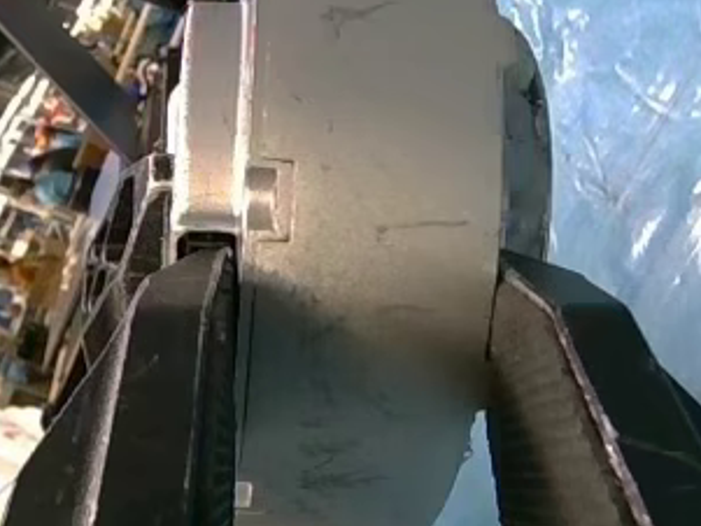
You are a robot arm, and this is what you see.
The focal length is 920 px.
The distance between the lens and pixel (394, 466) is 9.8 centimeters.
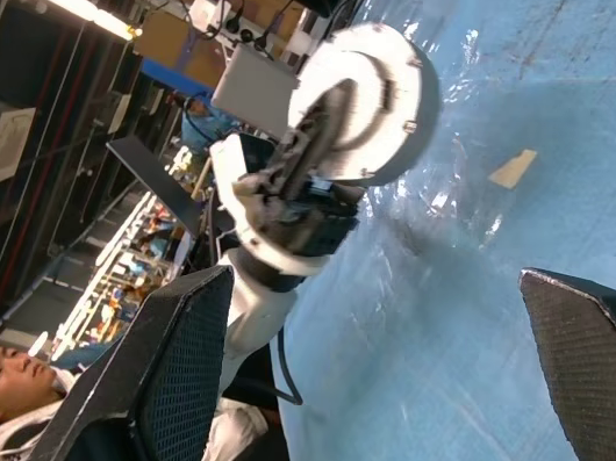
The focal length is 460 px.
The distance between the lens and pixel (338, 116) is 22.2 centimeters.
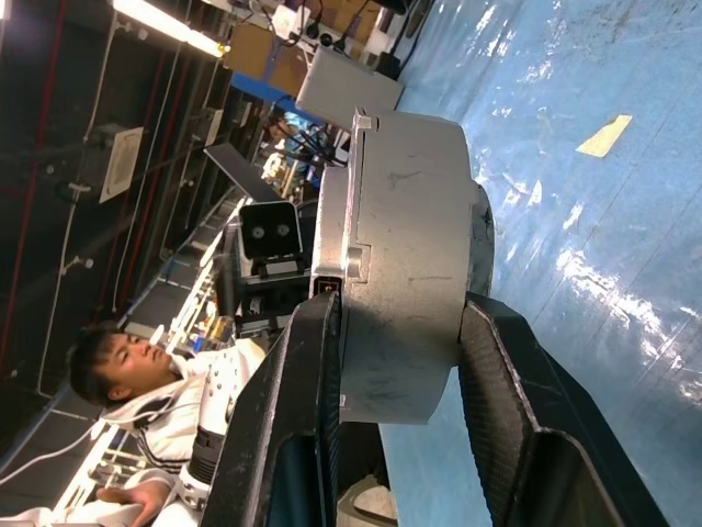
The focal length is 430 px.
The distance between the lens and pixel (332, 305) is 8.6 centimeters.
